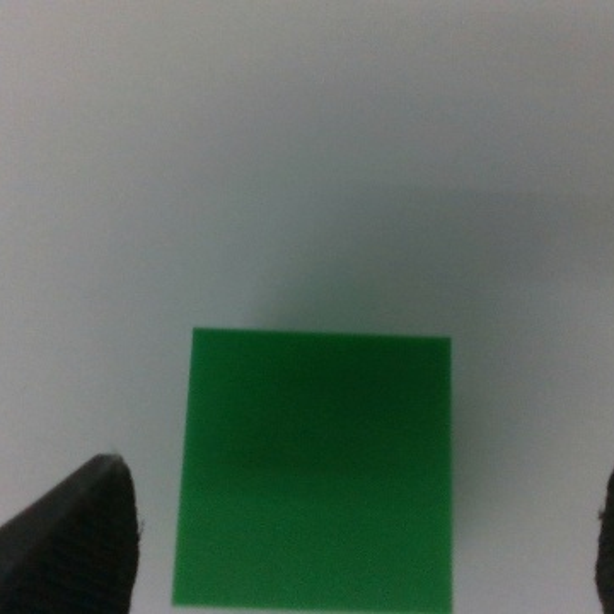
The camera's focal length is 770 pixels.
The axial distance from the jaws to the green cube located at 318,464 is 0.023 m.
